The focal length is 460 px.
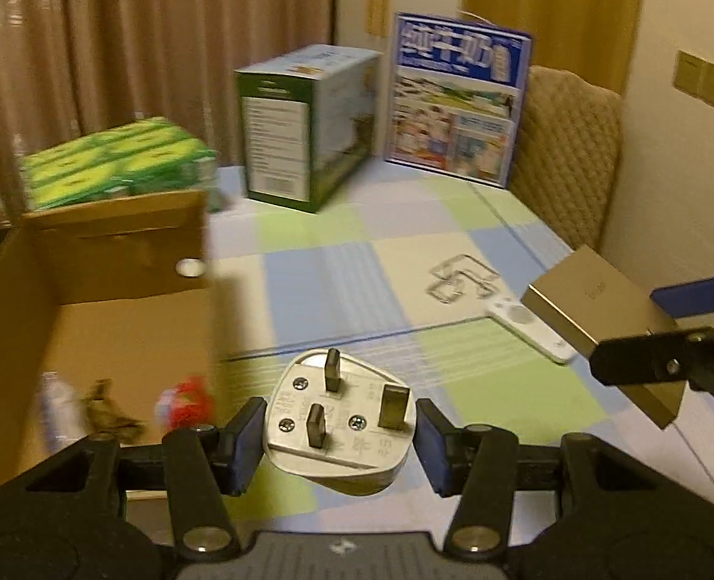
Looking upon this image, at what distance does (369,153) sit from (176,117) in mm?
969

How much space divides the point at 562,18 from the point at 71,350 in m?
1.030

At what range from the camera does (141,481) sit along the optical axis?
89mm

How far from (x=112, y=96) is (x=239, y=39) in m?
0.463

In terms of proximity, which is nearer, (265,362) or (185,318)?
(265,362)

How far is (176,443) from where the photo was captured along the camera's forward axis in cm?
9.3

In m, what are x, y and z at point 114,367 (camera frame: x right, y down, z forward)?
(-0.243, 0.077, 0.412)

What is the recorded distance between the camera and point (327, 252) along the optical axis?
0.595 meters

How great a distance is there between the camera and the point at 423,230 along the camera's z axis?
649 millimetres

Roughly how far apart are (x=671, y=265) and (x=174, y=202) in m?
1.047

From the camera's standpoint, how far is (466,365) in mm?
453

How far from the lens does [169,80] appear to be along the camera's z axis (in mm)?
1376

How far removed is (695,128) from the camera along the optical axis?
0.768m

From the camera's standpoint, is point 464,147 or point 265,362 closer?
point 265,362

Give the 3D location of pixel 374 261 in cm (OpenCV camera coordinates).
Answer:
(2.2, -3.6, 58.4)

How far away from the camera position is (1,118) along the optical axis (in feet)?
3.856

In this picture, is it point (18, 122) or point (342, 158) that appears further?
point (18, 122)

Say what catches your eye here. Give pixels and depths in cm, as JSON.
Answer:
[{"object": "blue milk carton", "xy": [456, 101], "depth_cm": 71.6}, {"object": "open cardboard box", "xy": [65, 286], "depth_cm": 45.9}, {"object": "green carton", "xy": [305, 126], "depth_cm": 58.8}, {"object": "white three-pin plug", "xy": [336, 425], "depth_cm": 13.9}]
